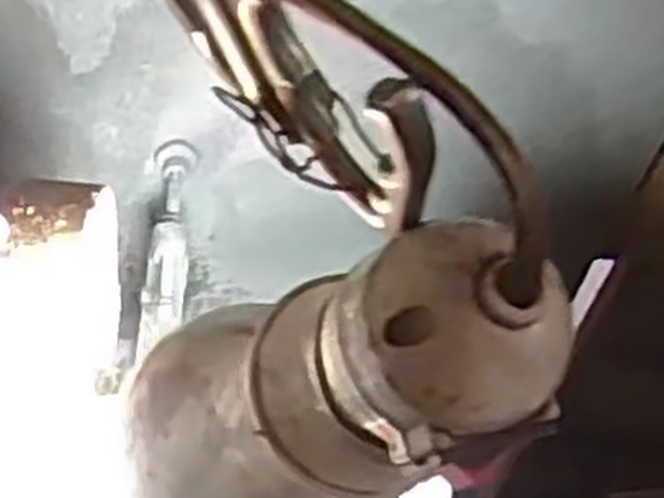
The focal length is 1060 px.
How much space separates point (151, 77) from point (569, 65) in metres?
0.23

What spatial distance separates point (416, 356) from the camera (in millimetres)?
157

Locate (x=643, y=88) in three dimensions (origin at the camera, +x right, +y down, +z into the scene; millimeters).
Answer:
(164, -84, 606)

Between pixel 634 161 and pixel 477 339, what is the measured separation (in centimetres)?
51.7

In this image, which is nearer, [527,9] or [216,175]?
[527,9]

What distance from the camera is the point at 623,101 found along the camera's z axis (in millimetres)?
611

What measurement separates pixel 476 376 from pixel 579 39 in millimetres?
458

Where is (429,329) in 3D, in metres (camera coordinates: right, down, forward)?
(0.014, 0.012, 0.156)

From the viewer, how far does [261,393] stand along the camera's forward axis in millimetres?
198

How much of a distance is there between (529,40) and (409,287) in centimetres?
45.1

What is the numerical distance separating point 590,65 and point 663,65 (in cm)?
3.7

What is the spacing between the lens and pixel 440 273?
0.515ft

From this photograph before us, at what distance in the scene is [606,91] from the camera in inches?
23.83

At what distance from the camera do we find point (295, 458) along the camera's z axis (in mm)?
195

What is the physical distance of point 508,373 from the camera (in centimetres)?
15.7

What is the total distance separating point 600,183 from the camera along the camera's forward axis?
654mm

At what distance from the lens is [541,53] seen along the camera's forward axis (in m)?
0.59

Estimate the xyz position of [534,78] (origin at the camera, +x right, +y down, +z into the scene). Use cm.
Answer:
(10.6, -9.0, 59.9)
